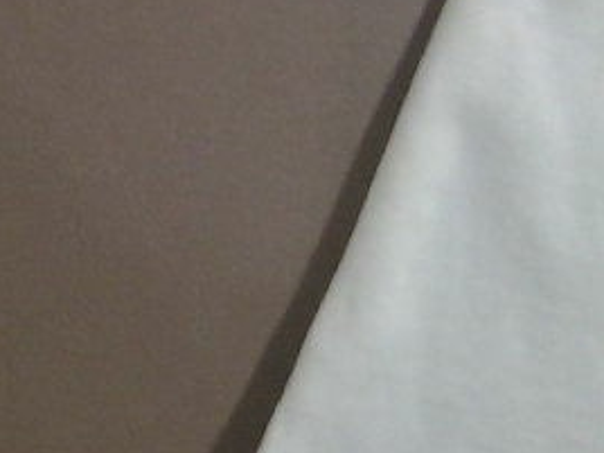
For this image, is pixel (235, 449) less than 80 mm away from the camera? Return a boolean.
false
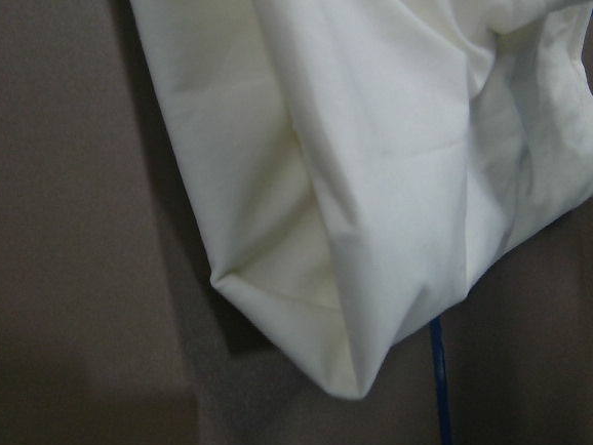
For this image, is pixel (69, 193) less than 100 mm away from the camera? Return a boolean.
false
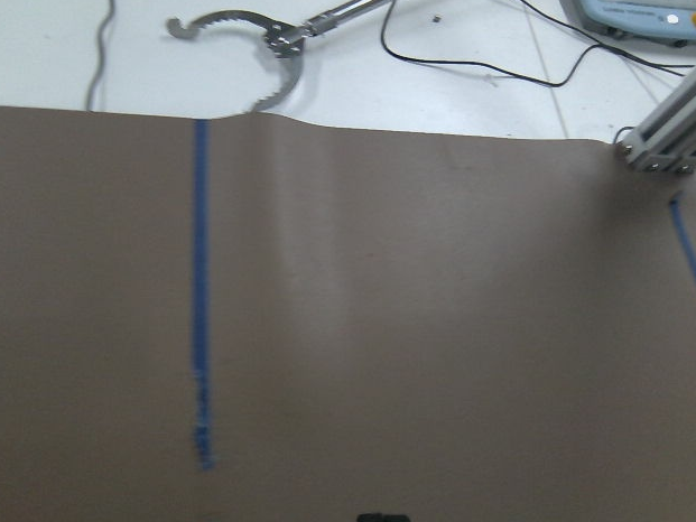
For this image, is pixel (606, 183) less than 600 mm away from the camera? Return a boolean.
true
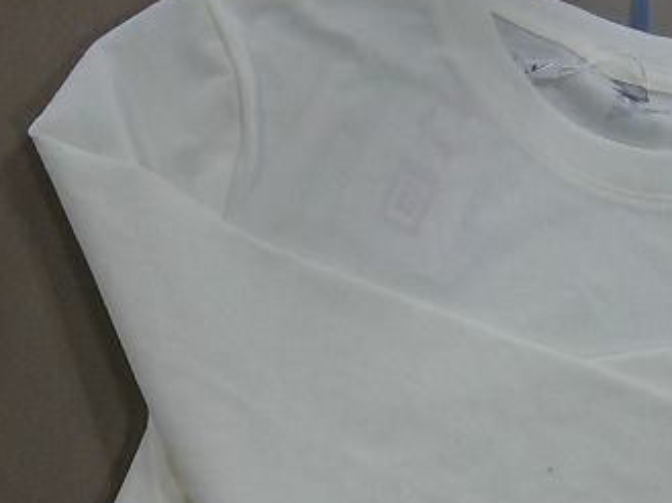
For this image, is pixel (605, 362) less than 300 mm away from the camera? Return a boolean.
false
